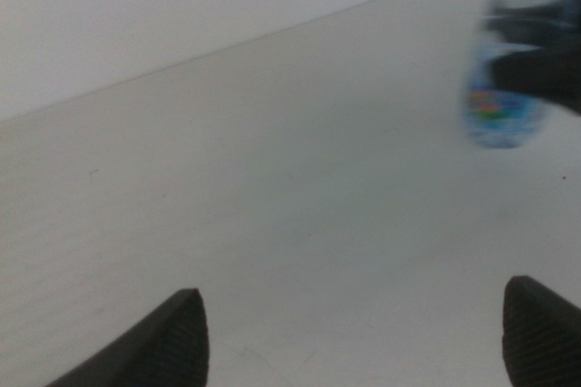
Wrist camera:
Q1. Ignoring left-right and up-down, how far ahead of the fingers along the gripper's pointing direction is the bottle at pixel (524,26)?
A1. 0.260 m

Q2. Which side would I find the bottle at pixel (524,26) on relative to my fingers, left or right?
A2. right

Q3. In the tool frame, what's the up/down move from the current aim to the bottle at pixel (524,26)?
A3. up 0.059 m

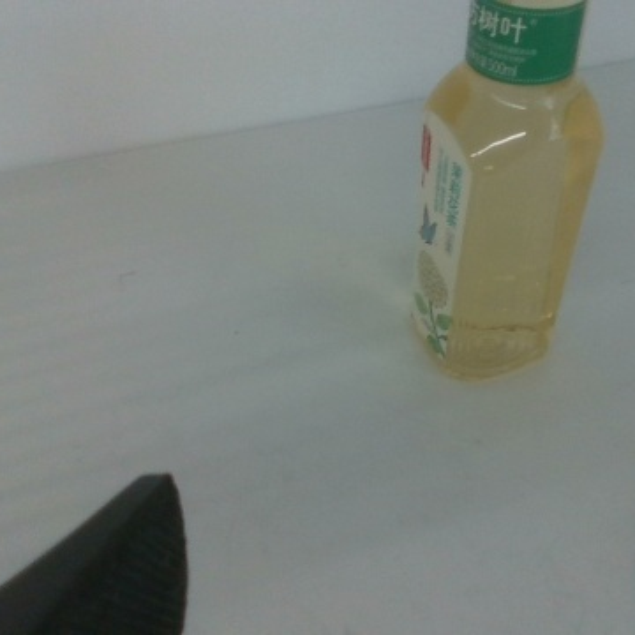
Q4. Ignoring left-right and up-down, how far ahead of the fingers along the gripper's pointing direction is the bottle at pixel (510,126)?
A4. 0.196 m

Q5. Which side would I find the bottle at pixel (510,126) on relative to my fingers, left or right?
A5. right

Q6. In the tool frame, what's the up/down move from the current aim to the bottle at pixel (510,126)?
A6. up 0.033 m

